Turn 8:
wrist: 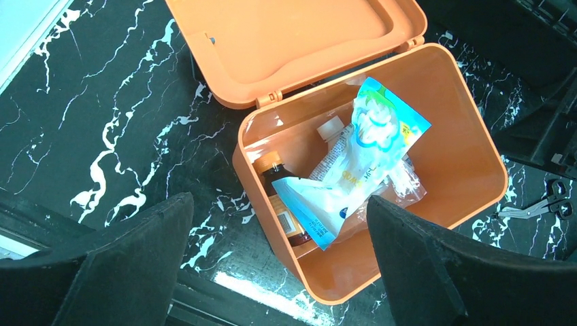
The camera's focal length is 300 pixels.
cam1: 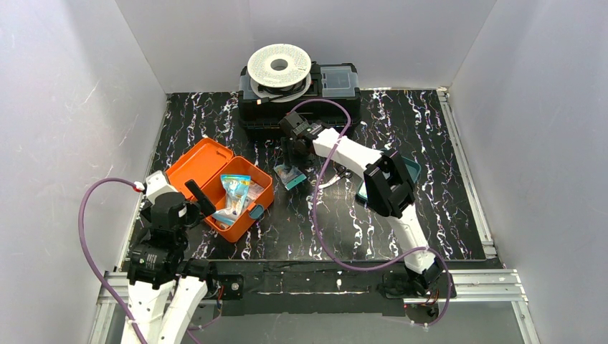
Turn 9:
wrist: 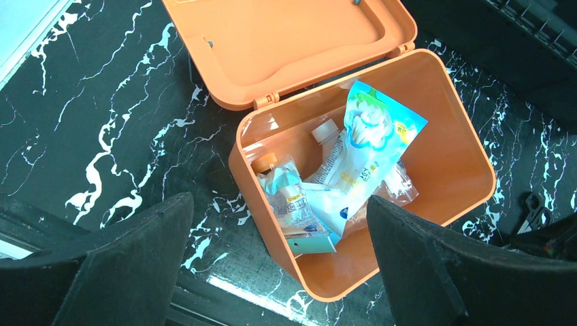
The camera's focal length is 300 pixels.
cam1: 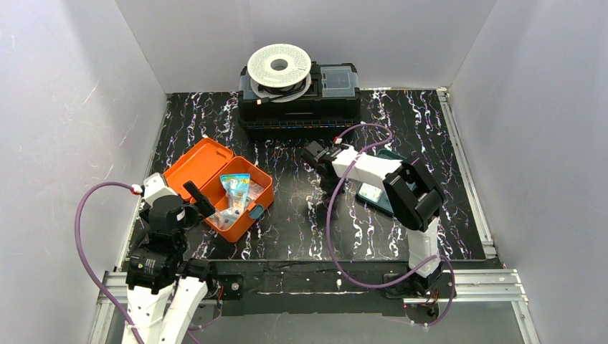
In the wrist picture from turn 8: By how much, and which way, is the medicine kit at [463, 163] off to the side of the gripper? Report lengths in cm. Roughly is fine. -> right 19 centimeters
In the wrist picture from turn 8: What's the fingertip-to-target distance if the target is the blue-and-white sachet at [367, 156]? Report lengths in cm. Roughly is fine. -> about 15 centimeters
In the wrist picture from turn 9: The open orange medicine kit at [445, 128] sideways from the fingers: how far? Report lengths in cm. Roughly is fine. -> right 17 centimeters
